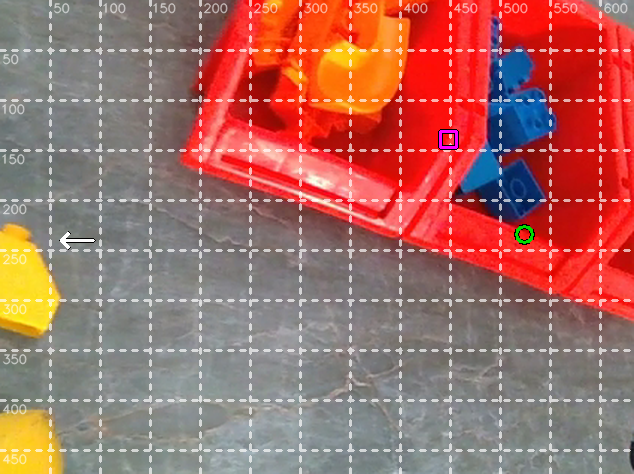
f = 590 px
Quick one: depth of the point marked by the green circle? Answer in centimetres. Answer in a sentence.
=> The estimated depth of the point marked by the green circle from the camera is 32.8 centimeters.
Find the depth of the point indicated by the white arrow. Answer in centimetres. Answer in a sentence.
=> Seen from the camera, the point indicated by the white arrow lies at a depth of 25.7 centimeters.
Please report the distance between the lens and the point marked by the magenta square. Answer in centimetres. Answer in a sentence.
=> The camera is separated from the point marked by the magenta square by 27.9 centimeters.
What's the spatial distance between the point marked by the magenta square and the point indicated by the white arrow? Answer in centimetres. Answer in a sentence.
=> A string stretched from the point marked by the magenta square to the point indicated by the white arrow would measure 18.1 centimeters.
